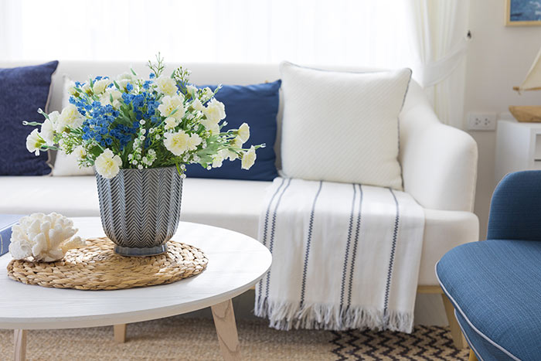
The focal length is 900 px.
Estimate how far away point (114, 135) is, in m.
1.868
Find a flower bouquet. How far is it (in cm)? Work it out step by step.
Location: (142, 147)
Edge pixels: (26, 144), (263, 144)
Apparent size = 263 - 26 = 237 px
Physical size ≈ 50.3 cm
Distance from the camera = focal length * physical size / apparent size = 900 * 50.3 / 237 = 191.0 cm
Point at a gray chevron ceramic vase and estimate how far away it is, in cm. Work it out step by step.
Location: (141, 209)
Edge pixels: (125, 255), (154, 168)
Apparent size = sqrt((154 - 125)^2 + (255 - 168)^2) = 92 px
Physical size ≈ 19.9 cm
Distance from the camera = focal length * physical size / apparent size = 900 * 19.9 / 92 = 194.7 cm
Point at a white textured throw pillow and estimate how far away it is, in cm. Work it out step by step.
Location: (341, 125)
Edge pixels: (284, 105), (397, 144)
Apparent size = sqrt((397 - 284)^2 + (144 - 105)^2) = 120 px
Physical size ≈ 40.5 cm
Distance from the camera = focal length * physical size / apparent size = 900 * 40.5 / 120 = 303.8 cm
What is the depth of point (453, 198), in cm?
267.6
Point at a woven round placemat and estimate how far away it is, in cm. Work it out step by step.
Location: (110, 268)
Edge pixels: (8, 273), (207, 262)
Apparent size = sqrt((207 - 8)^2 + (273 - 262)^2) = 199 px
Physical size ≈ 42.8 cm
Distance from the camera = focal length * physical size / apparent size = 900 * 42.8 / 199 = 193.6 cm
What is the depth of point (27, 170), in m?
3.162
